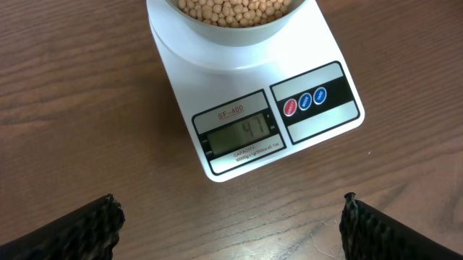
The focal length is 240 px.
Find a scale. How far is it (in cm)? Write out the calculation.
Position in the image: (268, 97)
Endpoints: (175, 95), (331, 34)
Apparent size = sqrt((331 - 175)^2 + (95 - 34)^2) = 168 px
True size: about 15.1 cm
Distance from the camera = focal length * true size / apparent size = 240 * 15.1 / 168 = 21.6 cm
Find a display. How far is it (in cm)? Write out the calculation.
Position in the image: (230, 137)
Endpoints: (211, 145), (266, 123)
Apparent size = sqrt((266 - 211)^2 + (145 - 123)^2) = 59 px
True size: about 5.1 cm
Distance from the camera = focal length * true size / apparent size = 240 * 5.1 / 59 = 20.7 cm
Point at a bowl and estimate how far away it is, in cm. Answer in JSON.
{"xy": [227, 36], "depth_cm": 17.0}
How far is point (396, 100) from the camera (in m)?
0.229
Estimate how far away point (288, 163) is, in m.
0.219
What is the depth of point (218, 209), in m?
0.211
